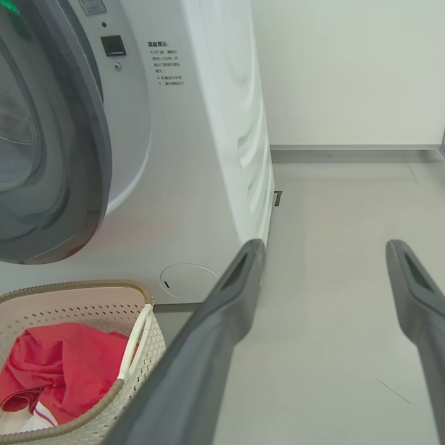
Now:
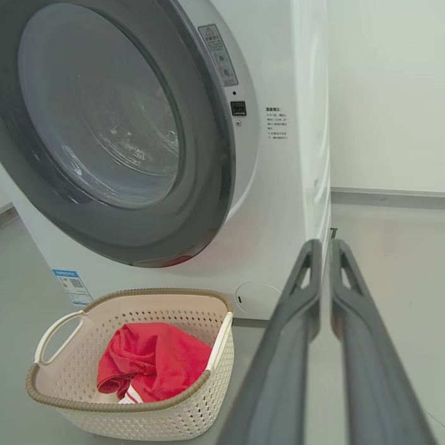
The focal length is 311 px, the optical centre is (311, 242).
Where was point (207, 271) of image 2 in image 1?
[118, 257]
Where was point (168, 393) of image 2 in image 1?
[82, 406]
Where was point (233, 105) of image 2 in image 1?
[106, 41]
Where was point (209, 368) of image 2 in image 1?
[122, 376]
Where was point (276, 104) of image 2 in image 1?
[160, 37]
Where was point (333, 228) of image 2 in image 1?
[277, 191]
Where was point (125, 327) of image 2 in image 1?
[26, 332]
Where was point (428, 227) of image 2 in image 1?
[377, 183]
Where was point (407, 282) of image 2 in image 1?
[357, 244]
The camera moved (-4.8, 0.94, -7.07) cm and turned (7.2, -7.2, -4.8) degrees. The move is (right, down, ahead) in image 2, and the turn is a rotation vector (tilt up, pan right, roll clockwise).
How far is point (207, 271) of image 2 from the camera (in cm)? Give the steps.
In image 1: (118, 257)
Lens distortion: small
With the camera's turn undone = (118, 257) rotated by (-7.2, 7.2, 4.8) degrees = (165, 280)
Disparity in x = 165 - 207 = -42 px
Pixels from centre = 165 - 311 = -146 px
Depth = (focal length * move right - pixels from centre * move ahead) / disparity = (311 * (-4.8) - (-146) * (-7.07)) / (-42) = (-1492.8 - 1032.22) / (-42) = -2525.02 / (-42) = 60.1 cm
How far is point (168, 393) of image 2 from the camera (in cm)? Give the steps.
In image 1: (82, 406)
Lens distortion: too large to triangulate
Estimated depth ~ 47.7 cm
